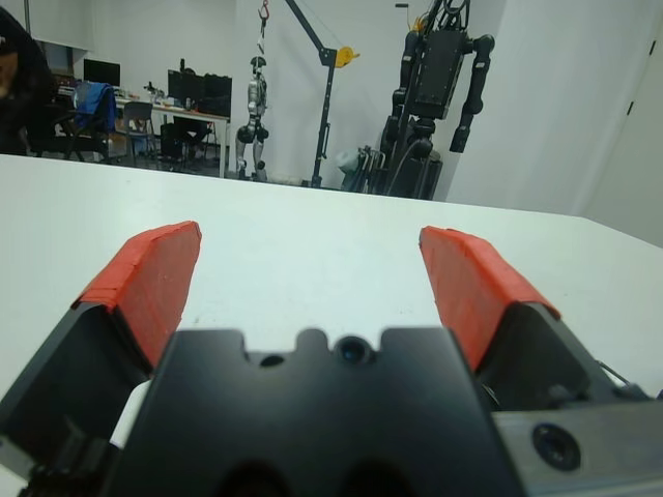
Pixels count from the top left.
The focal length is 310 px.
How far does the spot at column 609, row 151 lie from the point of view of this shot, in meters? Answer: Roughly 2.054 m.
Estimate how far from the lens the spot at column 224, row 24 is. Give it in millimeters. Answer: Roughly 3058 mm.
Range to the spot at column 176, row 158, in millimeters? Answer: Roughly 3103 mm.
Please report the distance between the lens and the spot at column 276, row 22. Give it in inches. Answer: Roughly 80.0 in.
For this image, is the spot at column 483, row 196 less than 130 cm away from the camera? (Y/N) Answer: N.
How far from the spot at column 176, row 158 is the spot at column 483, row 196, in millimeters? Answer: Roughly 2768 mm.
